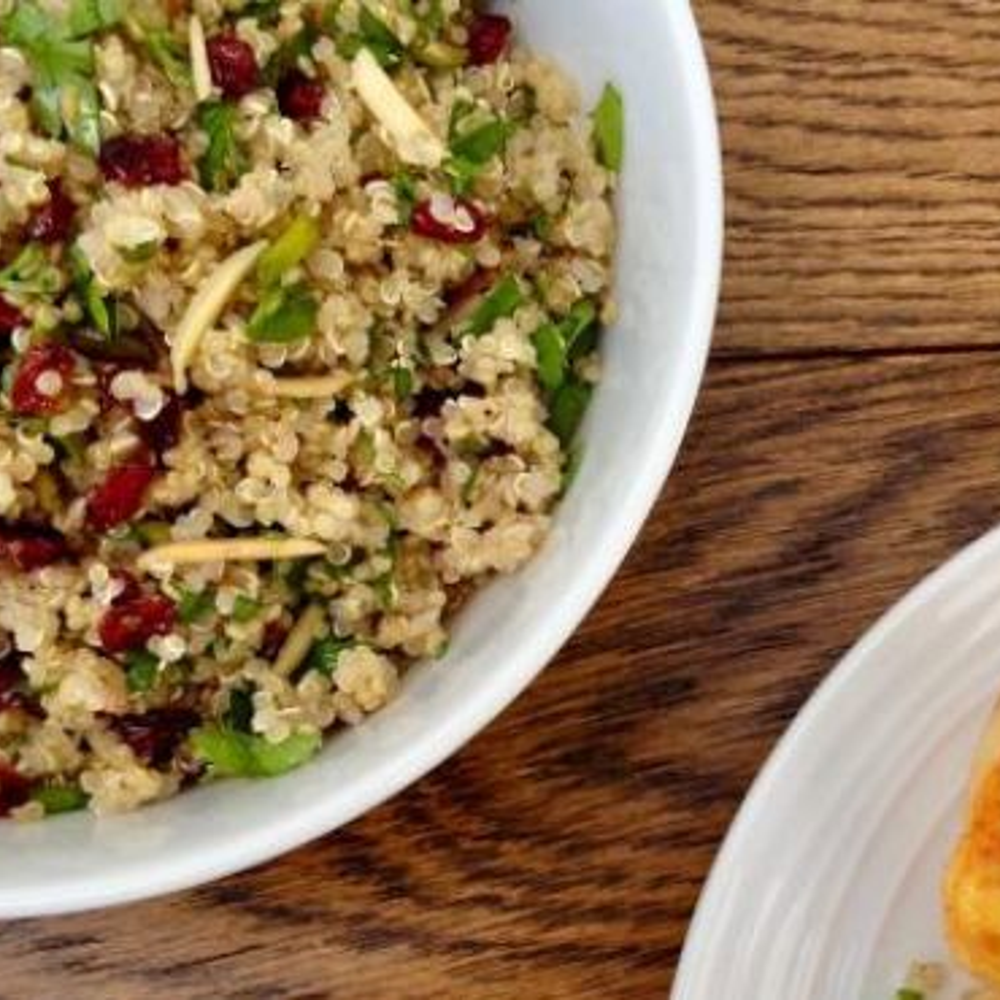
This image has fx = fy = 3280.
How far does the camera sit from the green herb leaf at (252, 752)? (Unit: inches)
about 16.8 in

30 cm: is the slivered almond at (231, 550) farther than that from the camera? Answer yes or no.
yes

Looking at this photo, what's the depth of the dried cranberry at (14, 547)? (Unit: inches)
about 16.2 in

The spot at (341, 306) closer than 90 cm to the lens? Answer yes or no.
yes

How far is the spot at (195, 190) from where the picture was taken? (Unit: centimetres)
about 40.5 cm

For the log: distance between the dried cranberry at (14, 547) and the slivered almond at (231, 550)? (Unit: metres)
about 0.027 m

